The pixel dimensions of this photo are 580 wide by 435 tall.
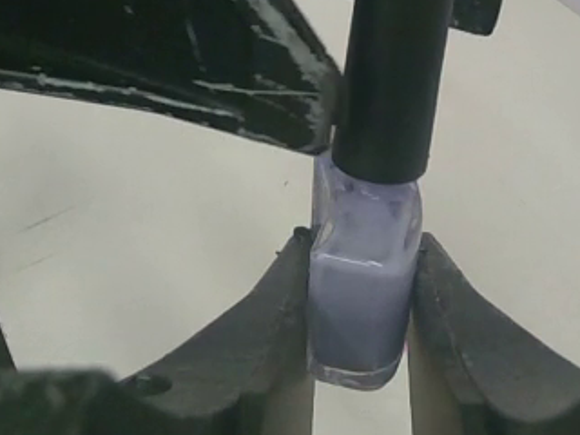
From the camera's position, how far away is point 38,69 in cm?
11.3

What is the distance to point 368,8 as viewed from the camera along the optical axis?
0.10 meters

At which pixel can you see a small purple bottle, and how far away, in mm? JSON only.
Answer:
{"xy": [361, 294], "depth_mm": 112}

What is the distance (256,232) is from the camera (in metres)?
0.65

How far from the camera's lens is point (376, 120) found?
0.355 feet

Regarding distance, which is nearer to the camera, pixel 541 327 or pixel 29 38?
pixel 29 38

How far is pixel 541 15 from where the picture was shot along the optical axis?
0.82 m

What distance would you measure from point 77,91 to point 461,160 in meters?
0.61

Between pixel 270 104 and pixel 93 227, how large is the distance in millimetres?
594

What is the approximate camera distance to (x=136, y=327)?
0.60 m

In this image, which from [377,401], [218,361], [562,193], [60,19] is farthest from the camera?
[562,193]

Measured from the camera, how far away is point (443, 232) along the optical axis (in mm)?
638

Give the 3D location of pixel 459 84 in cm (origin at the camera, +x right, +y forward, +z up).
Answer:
(18.7, 75.7, 14.7)

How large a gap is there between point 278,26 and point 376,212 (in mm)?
33

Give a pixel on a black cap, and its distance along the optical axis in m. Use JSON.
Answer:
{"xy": [396, 60], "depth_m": 0.103}

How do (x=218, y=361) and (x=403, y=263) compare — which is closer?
(x=218, y=361)

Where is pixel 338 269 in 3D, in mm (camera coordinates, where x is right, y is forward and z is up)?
(8, 111, -8)

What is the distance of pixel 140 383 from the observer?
0.08m

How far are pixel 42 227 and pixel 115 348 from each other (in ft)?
0.50
